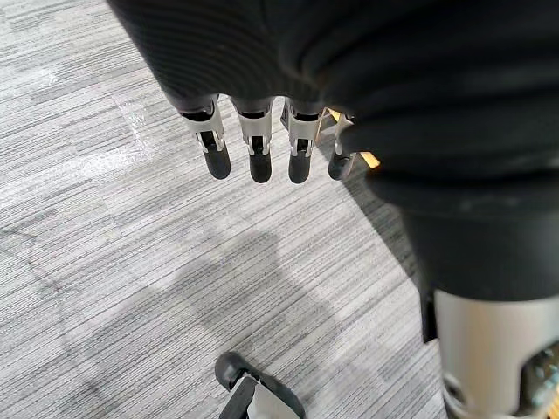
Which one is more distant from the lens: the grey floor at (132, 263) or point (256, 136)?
the grey floor at (132, 263)
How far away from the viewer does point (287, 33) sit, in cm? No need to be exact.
about 5 centimetres
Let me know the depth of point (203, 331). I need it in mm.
about 491 millimetres
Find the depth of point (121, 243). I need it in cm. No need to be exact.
about 51 centimetres
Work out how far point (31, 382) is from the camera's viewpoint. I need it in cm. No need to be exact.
about 43 centimetres
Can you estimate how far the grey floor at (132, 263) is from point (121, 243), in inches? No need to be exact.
about 2 inches
